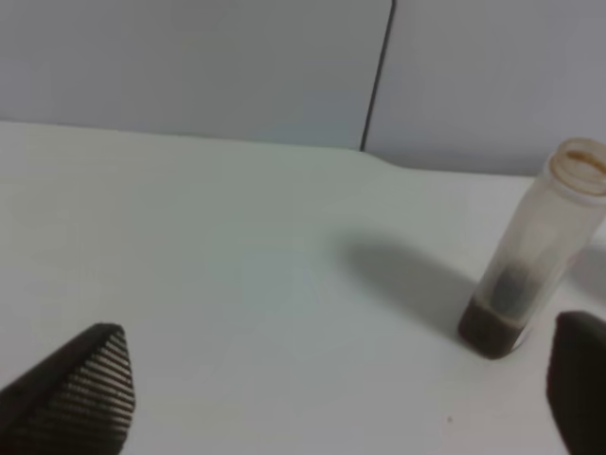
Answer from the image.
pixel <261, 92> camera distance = 51.8 cm
